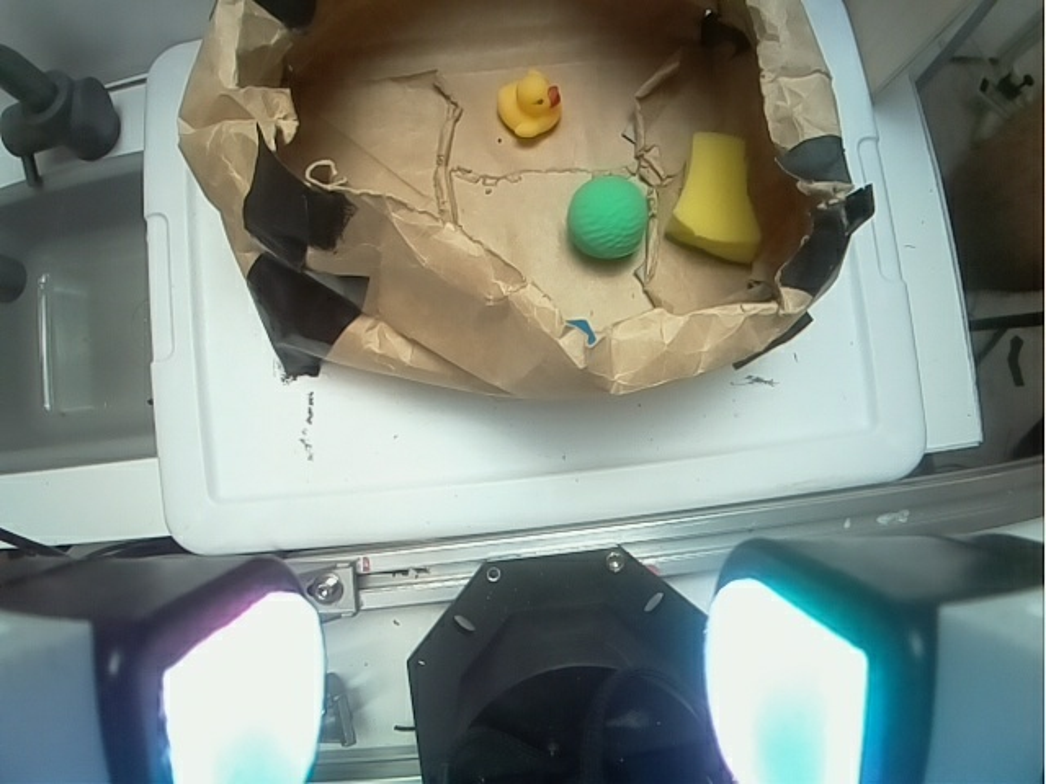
Prompt: Suppose the frame gets spun around a half turn. Would the yellow block near [713, 216] then be to the right or left of the yellow duck?
Response: Left

Prompt: If someone pokes the left side of the yellow block near [713, 216] from the camera's perspective, does it slide farther or closer with respect to the yellow duck?
Response: Farther

